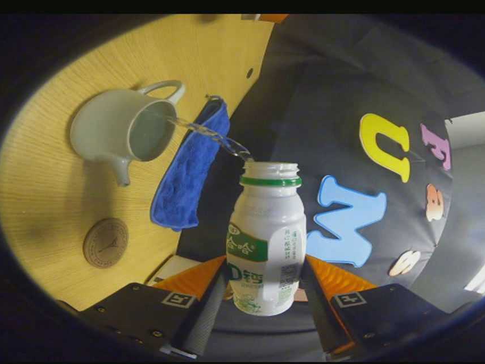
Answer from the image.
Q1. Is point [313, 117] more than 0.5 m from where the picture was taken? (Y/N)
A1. Y.

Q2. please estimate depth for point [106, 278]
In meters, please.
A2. 0.188 m.

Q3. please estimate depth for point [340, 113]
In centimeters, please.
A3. 62.6 cm.

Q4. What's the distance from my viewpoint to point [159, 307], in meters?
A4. 0.059 m.

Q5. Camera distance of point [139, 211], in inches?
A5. 10.8 in.

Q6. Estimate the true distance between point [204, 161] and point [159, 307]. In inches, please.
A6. 15.1 in.

